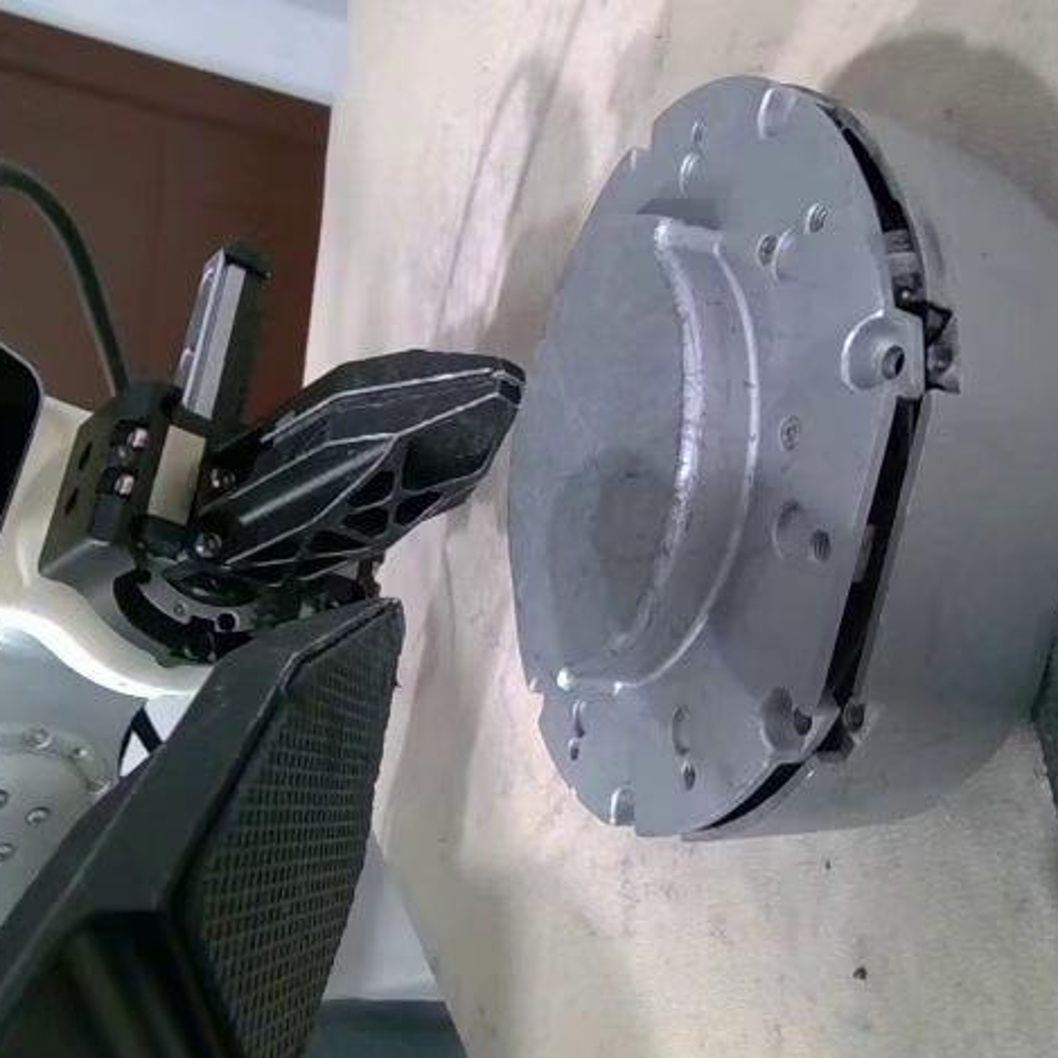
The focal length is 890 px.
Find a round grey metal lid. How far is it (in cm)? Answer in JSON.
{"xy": [723, 371], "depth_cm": 8.8}
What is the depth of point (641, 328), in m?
0.100
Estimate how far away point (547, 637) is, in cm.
12.3
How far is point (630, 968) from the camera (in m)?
0.170
